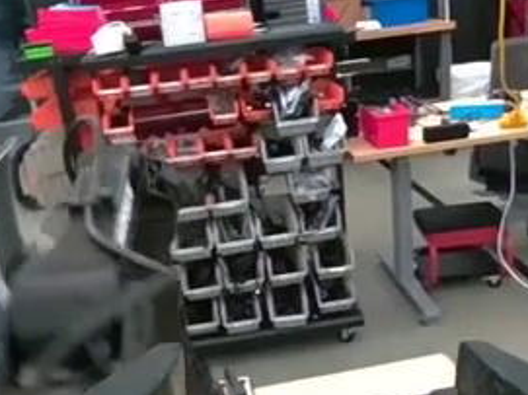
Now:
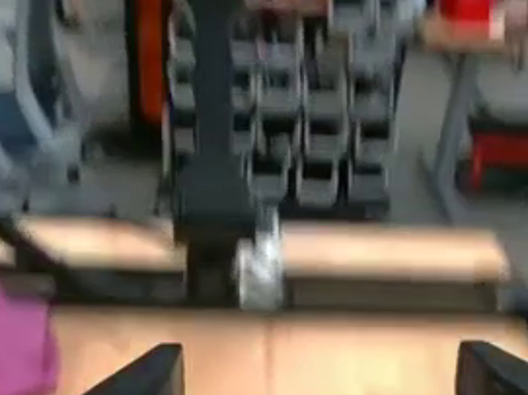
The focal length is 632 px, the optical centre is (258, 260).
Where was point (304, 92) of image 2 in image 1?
[258, 227]
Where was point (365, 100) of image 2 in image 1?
[315, 222]
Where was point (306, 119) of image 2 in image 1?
[265, 250]
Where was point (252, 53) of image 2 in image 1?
[202, 205]
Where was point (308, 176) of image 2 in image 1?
[279, 300]
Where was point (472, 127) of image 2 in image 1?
[420, 222]
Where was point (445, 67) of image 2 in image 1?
[381, 169]
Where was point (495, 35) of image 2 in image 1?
[416, 144]
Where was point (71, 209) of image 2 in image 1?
hidden
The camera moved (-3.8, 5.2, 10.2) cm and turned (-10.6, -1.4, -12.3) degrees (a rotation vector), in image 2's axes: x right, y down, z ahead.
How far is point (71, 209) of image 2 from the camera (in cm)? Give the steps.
In image 1: hidden, so can't triangulate
Depth by eye ~ 243.4 cm
